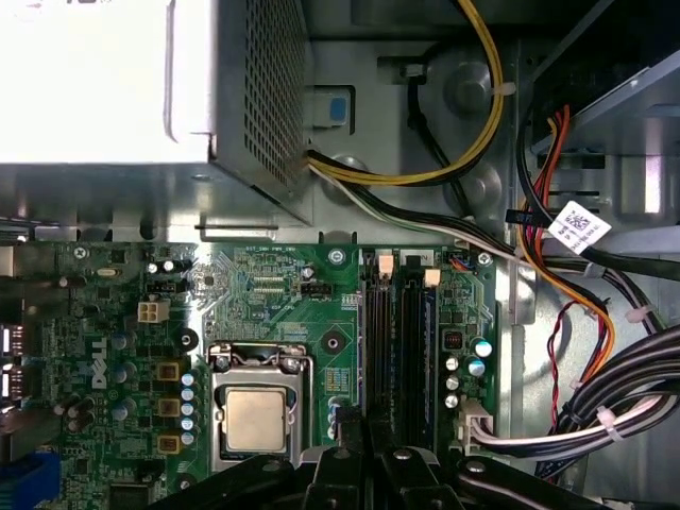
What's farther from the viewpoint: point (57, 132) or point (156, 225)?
point (156, 225)

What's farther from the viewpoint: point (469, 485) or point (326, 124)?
point (326, 124)

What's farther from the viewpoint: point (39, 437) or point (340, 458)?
point (39, 437)

